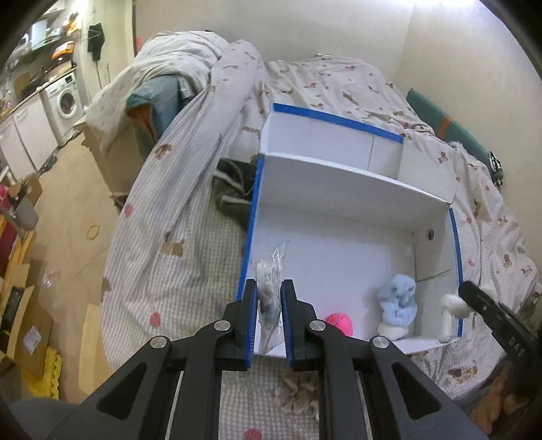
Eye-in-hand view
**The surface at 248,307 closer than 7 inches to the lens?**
yep

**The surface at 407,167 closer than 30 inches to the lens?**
yep

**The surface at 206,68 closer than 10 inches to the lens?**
nope

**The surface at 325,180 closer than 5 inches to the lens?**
nope

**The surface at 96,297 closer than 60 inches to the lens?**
yep

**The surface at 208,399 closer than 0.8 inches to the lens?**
nope

